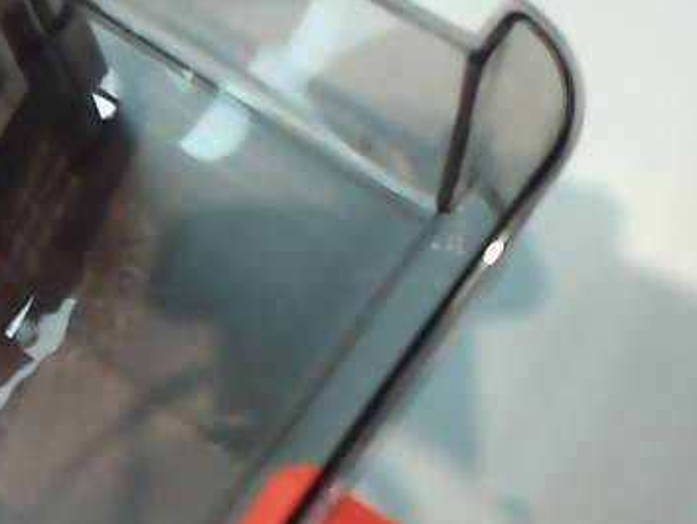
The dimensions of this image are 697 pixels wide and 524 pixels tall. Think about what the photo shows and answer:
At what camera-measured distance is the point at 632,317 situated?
0.648 feet

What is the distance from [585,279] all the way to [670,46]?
0.070 metres

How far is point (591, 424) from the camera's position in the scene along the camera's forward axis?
7.39 inches

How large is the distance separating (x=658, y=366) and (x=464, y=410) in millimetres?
44

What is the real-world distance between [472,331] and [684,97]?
0.270 feet

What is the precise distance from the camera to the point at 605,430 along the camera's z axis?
0.614ft

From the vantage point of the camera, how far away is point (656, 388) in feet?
0.627

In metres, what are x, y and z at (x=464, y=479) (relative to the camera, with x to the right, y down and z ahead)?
(0.024, 0.045, 0.183)

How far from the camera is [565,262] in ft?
0.666

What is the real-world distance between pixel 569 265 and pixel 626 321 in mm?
18

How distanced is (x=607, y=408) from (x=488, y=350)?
28 millimetres

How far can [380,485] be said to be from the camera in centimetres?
18.3

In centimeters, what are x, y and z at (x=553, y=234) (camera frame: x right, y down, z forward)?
(4.7, -0.6, 20.6)

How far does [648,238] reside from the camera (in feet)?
0.674

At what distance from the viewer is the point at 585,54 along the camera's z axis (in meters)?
0.226

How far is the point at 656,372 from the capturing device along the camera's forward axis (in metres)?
0.192

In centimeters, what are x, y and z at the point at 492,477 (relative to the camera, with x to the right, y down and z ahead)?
(3.0, 4.4, 18.3)
